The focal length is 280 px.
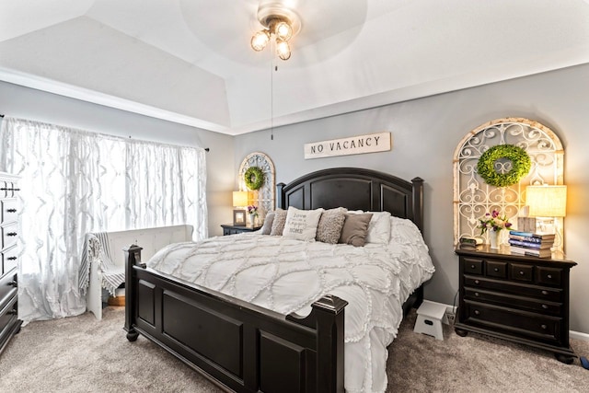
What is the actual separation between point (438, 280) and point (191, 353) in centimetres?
270

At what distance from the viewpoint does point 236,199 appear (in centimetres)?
493

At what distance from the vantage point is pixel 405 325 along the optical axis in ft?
9.27

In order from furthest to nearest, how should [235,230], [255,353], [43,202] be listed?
[235,230] > [43,202] > [255,353]

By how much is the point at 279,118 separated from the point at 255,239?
2.01 meters

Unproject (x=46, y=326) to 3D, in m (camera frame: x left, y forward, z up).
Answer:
(2.57, 2.87, -1.35)

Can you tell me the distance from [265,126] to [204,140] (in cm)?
112

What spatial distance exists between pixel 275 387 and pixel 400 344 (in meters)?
1.45

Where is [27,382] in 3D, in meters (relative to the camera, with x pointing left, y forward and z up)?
(1.92, 1.98, -1.33)

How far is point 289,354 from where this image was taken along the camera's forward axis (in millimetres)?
1425

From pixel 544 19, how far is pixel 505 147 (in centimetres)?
108

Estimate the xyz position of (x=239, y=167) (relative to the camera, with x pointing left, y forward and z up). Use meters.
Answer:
(1.04, 5.27, 0.56)

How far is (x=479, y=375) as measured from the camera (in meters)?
2.03

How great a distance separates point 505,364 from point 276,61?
3588 mm

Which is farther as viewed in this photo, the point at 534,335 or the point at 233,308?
the point at 534,335

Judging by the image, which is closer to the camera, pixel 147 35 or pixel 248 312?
pixel 248 312

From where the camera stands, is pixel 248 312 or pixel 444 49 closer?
pixel 248 312

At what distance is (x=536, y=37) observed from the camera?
2.31 m

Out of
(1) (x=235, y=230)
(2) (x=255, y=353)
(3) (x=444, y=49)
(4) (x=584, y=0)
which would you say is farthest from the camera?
(1) (x=235, y=230)

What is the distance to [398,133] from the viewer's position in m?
3.47

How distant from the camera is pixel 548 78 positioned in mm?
2645

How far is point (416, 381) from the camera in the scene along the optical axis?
1965 millimetres

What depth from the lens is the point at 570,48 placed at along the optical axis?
2.30 meters
